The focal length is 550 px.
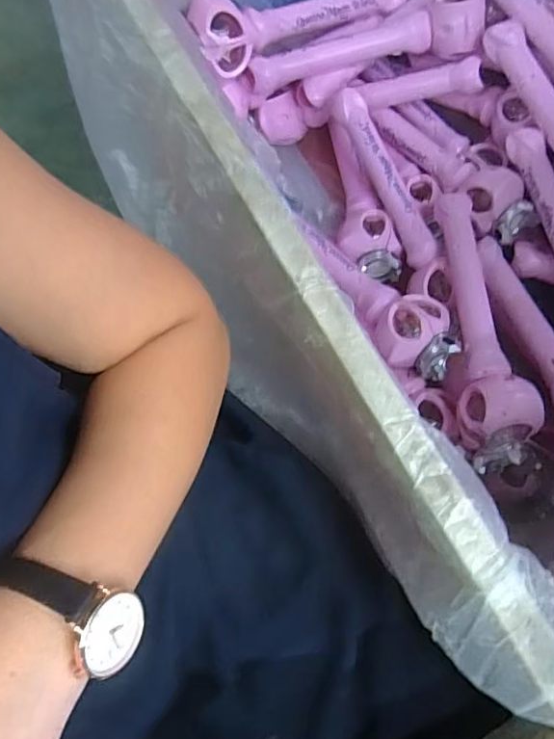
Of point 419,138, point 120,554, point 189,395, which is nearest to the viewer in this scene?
point 120,554

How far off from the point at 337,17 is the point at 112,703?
2.743ft

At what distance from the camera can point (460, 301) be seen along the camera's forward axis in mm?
690

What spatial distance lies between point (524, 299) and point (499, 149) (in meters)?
0.252

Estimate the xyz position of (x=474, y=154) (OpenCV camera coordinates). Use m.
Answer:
(0.290, -0.316, 0.795)

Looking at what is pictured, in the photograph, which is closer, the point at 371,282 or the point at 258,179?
the point at 258,179

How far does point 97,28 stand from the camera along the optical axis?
0.463 metres

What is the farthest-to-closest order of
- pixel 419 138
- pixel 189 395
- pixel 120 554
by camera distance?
pixel 419 138, pixel 189 395, pixel 120 554

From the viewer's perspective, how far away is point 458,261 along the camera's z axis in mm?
697

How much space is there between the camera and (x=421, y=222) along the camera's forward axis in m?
0.744

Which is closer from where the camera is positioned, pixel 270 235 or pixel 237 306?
pixel 270 235

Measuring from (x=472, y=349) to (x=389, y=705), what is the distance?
1.296ft

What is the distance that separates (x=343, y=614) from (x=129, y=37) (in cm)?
47.8

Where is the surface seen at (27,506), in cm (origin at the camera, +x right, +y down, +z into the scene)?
(-10.1, 5.5, 22.8)

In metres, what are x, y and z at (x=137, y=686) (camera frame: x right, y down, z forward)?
(-0.097, 0.221, 0.393)

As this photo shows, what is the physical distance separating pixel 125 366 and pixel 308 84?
649 millimetres

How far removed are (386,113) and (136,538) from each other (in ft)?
2.549

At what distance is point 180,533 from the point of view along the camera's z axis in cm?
43.9

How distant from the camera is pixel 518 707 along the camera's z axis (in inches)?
11.63

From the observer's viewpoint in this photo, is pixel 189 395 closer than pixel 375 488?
Yes

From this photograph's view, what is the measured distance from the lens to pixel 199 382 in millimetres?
303

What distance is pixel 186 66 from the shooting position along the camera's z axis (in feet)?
1.438

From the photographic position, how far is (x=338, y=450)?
0.456m
